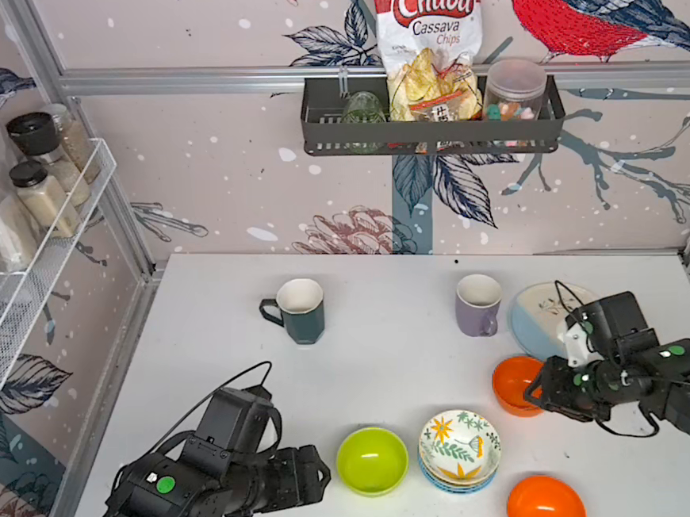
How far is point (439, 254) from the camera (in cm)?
126.1
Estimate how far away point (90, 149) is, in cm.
88.5
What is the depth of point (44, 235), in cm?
76.3
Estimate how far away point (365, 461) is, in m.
0.911
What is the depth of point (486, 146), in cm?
91.5
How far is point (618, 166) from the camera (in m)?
1.147
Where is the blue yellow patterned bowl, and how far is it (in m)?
(453, 488), 0.842 m
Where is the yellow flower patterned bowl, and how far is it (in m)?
(458, 447), 0.901 m
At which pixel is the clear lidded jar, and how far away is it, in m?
(514, 88), 0.829 m
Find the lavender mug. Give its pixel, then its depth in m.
(478, 295), 1.107 m
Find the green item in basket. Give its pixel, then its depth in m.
(362, 108), 0.946 m
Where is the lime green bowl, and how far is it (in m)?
(373, 460), 0.914 m
